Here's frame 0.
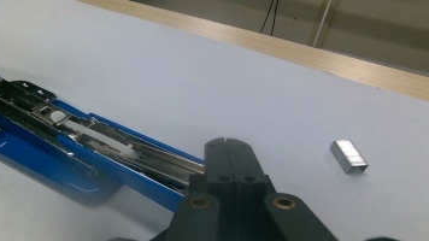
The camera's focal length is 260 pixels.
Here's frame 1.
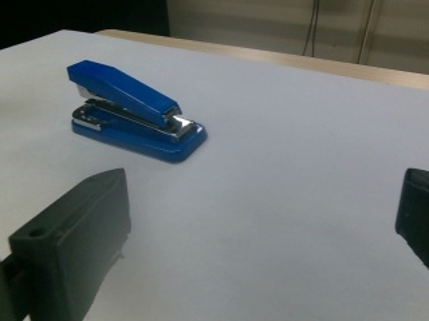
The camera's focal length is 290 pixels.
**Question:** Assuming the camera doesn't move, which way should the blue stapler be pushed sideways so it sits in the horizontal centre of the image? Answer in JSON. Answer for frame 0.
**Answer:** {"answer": "right"}

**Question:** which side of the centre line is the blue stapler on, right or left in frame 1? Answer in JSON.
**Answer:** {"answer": "left"}

